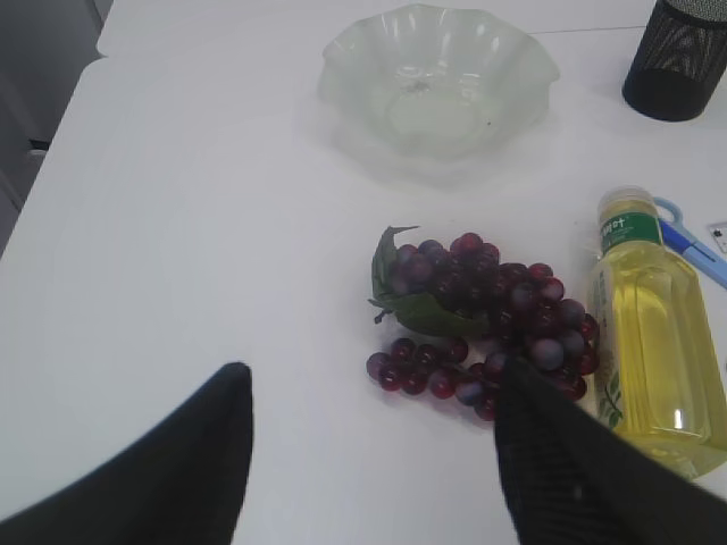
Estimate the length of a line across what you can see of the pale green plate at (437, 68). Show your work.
Physical size ≈ 20.7 cm
Edges: (322, 73), (547, 93)
Apparent size = √((547 − 322)² + (93 − 73)²) = 226 px
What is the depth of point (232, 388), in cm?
10.3
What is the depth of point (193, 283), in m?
0.451
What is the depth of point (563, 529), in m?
0.084
